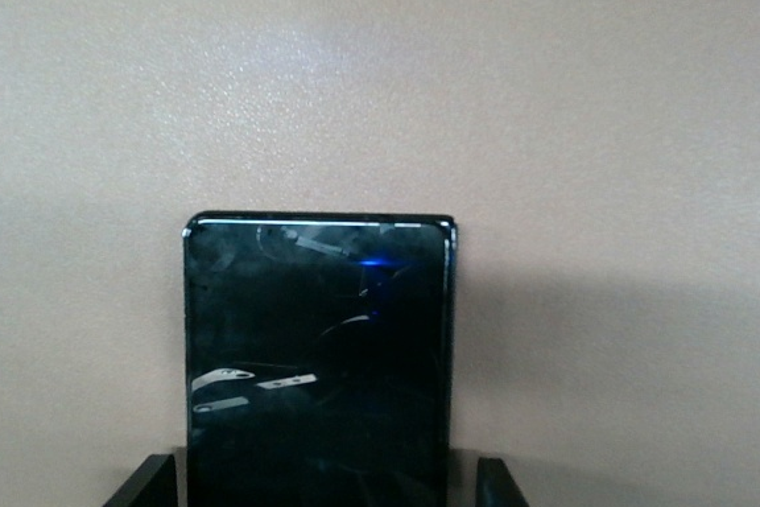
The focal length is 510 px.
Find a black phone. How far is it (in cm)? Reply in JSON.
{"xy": [318, 314], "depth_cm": 13.6}
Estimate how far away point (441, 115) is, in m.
0.137
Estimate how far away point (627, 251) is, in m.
0.140
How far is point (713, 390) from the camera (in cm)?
14.3
